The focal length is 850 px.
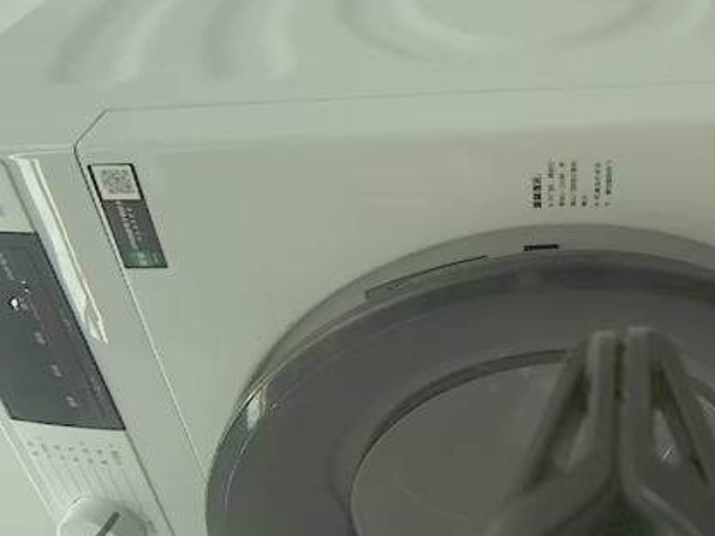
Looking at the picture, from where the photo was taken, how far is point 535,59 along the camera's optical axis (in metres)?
0.493

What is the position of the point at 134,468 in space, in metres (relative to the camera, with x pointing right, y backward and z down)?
(-0.136, -0.617, 0.128)

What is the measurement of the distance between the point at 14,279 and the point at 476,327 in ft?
0.827

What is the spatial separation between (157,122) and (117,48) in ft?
0.408

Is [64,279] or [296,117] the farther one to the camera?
[64,279]

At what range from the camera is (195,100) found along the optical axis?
0.496m

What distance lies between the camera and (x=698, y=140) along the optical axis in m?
0.426

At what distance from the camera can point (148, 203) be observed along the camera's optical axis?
0.493 meters

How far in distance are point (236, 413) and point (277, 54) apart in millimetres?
216

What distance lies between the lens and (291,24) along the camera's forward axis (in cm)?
57.5

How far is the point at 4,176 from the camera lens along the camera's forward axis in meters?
0.498

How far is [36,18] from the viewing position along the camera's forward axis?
66.3 centimetres

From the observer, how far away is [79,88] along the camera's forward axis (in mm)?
543

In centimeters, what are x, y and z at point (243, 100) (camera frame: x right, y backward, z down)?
(-5.7, -48.5, -8.9)

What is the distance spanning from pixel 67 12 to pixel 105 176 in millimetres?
230

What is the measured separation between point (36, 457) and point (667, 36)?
1.603ft

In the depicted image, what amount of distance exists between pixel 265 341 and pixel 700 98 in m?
0.291

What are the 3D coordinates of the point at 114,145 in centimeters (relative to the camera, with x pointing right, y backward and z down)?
(-11.6, -47.9, -6.2)

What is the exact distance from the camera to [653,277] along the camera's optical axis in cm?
44.2
